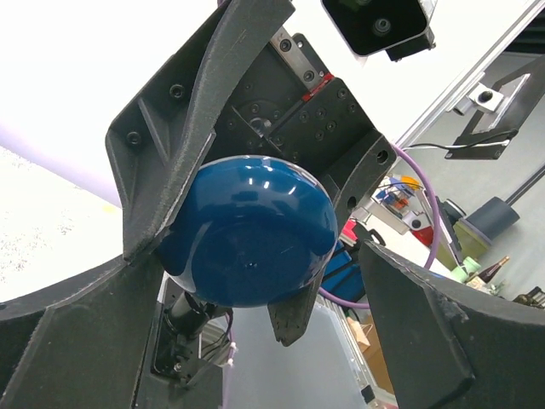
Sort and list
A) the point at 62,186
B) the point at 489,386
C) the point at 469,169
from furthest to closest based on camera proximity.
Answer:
the point at 469,169 > the point at 62,186 > the point at 489,386

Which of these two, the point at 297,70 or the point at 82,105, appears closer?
the point at 297,70

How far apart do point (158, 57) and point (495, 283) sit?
2.741 meters

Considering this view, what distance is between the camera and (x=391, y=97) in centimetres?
71.2

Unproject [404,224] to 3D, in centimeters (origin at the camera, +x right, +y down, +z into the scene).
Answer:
(37.6, 4.6, 89.9)

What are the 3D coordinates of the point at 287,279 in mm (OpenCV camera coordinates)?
(8, 28, 130)

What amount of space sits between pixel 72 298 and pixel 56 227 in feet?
1.758

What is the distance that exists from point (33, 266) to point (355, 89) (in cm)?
64.8

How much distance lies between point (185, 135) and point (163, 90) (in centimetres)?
4.4

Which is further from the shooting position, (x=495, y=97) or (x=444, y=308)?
(x=495, y=97)

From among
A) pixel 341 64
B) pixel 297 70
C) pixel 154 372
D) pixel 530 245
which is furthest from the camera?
pixel 530 245

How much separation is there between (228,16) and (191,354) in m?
0.487

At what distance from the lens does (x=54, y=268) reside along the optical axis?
469mm

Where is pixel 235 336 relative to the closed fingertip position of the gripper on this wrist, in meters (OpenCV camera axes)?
(-0.054, 0.219, 0.461)

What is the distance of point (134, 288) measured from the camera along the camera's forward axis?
11.4cm

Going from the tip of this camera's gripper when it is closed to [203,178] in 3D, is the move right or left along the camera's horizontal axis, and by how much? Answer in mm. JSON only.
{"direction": "left", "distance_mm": 20}

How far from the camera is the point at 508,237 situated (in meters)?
2.524

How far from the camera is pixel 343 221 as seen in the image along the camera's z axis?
0.182 meters

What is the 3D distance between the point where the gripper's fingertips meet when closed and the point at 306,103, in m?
0.080

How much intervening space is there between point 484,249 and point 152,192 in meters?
2.890

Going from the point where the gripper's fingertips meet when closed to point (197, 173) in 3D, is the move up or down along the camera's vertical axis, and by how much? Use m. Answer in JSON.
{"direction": "up", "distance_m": 0.030}

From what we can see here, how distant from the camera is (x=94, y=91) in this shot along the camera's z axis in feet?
2.033

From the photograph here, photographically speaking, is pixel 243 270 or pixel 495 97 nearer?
pixel 243 270

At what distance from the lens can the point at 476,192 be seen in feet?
9.444

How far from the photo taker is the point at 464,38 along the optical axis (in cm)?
67.8

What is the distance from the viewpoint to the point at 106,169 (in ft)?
2.248

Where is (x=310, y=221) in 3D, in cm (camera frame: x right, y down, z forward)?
(1.6, 0.5, 12.0)
